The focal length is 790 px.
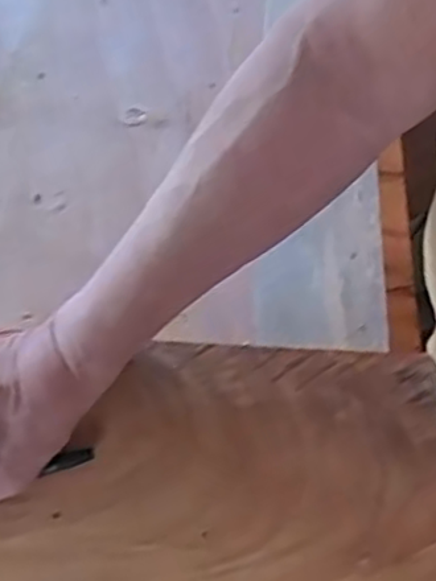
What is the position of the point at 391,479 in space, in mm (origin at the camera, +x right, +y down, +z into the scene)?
(106, 114, 501)

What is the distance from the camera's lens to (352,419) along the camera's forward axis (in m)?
0.517

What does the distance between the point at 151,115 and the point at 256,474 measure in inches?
11.37

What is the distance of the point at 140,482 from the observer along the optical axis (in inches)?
19.46

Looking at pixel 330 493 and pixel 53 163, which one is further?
pixel 53 163

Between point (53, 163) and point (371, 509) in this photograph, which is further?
point (53, 163)

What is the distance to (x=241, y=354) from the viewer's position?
533mm

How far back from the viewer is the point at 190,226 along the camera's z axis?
43.2 centimetres

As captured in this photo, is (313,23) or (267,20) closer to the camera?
(313,23)

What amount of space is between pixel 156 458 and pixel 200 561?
2.47 inches

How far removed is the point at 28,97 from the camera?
624mm

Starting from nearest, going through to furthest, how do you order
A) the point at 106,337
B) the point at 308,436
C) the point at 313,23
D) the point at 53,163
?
the point at 313,23 → the point at 106,337 → the point at 308,436 → the point at 53,163

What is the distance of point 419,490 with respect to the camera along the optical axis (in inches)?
19.68

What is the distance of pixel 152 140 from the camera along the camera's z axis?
60.8 centimetres

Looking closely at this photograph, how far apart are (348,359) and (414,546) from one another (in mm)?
116

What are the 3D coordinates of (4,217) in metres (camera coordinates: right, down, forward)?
(-0.157, -0.054, 0.579)

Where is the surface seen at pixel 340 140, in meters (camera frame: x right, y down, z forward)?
(0.065, -0.080, 0.414)

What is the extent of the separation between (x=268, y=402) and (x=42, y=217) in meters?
0.213

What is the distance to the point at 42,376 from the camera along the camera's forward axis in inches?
18.03

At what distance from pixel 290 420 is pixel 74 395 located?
139 millimetres

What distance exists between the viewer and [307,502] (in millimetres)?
494

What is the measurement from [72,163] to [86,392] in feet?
0.675

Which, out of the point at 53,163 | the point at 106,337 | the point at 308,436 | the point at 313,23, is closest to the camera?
the point at 313,23
